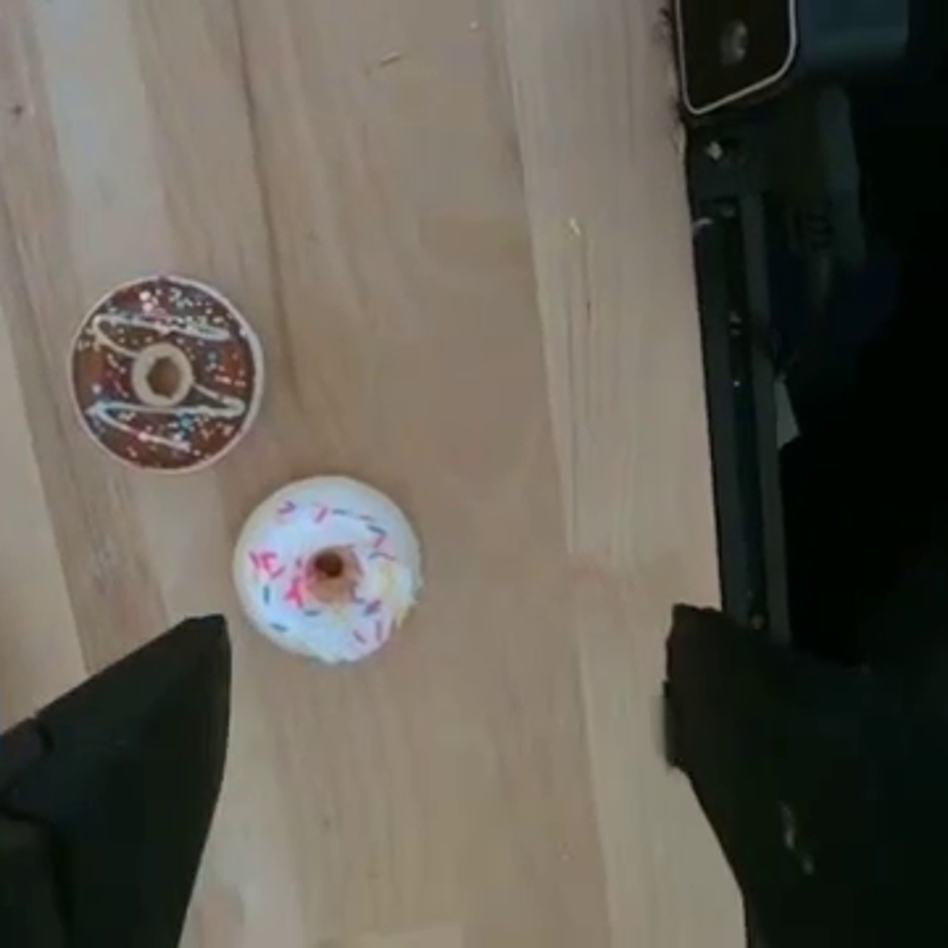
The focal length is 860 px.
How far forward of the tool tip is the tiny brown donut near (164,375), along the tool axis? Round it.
11 cm
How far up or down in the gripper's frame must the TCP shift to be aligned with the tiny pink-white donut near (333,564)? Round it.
4 cm down
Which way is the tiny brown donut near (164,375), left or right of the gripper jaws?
Left
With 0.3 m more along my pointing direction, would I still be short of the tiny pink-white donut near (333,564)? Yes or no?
No
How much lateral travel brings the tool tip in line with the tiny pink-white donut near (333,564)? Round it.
2 cm to the left
